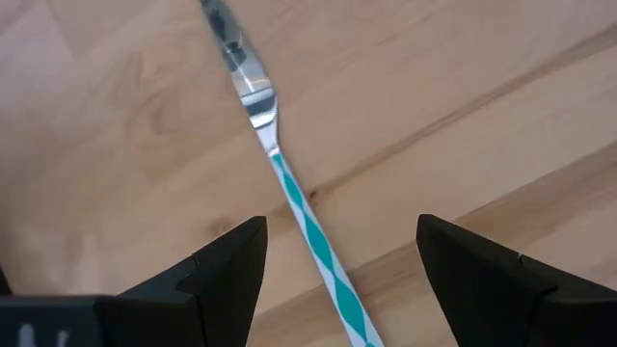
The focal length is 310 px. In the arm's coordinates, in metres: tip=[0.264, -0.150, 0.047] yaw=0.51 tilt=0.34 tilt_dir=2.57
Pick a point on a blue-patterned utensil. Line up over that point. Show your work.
Blue-patterned utensil: pixel (252, 81)
Where the gripper would land: (348, 207)
Error right in the picture ≈ -0.054 m
Error up in the picture ≈ 0.069 m
Picture right, in the arm's axes = (cos(yaw), sin(yaw)) = (cos(0.51), sin(0.51)) = (0.873, 0.488)
Picture up, in the arm's axes = (-sin(yaw), cos(yaw)) = (-0.488, 0.873)
Move = error right * picture right + error up * picture up = -0.054 * (0.873, 0.488) + 0.069 * (-0.488, 0.873) = (-0.081, 0.034) m
New position = tip + move = (0.264, -0.150) + (-0.081, 0.034) = (0.183, -0.116) m
Length of the move = sqrt((-0.081)^2 + 0.034^2) = 0.088 m
Lined up before moving (within 0.02 m)? 0.088 >= 0.02, so no
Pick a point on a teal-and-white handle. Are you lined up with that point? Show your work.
Teal-and-white handle: pixel (352, 312)
Where the gripper would land: (348, 207)
Error right in the picture ≈ 0.002 m
Error up in the picture ≈ -0.060 m
Picture right, in the arm's axes = (cos(yaw), sin(yaw)) = (cos(0.51), sin(0.51)) = (0.873, 0.488)
Picture up, in the arm's axes = (-sin(yaw), cos(yaw)) = (-0.488, 0.873)
Move = error right * picture right + error up * picture up = 0.002 * (0.873, 0.488) + (-0.060) * (-0.488, 0.873) = (0.031, -0.051) m
New position = tip + move = (0.264, -0.150) + (0.031, -0.051) = (0.295, -0.201) m
Length of the move = sqrt(0.031^2 + (-0.051)^2) = 0.060 m
Lined up (within 0.02 m)? 0.060 >= 0.02, so no
